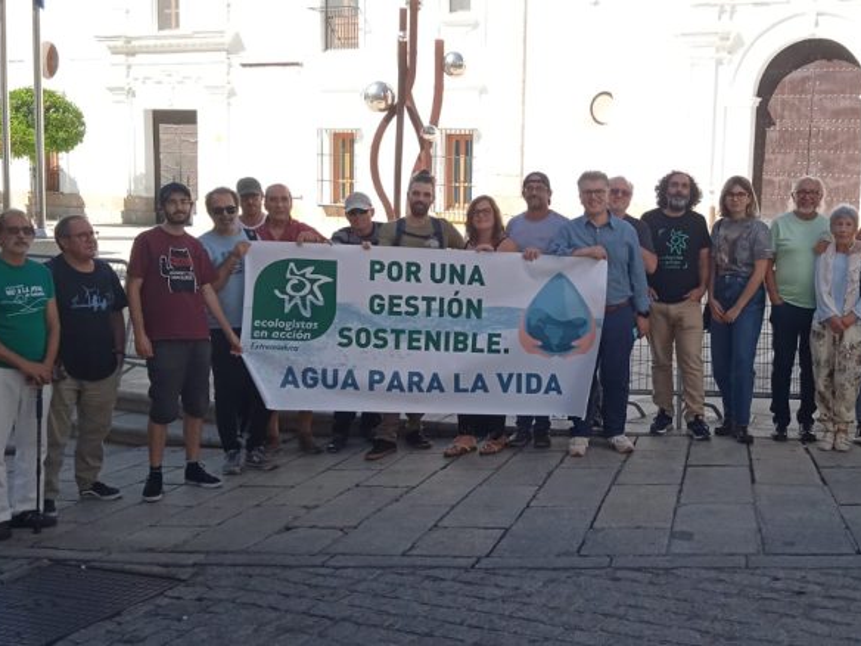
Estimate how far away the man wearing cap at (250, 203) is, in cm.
755.9
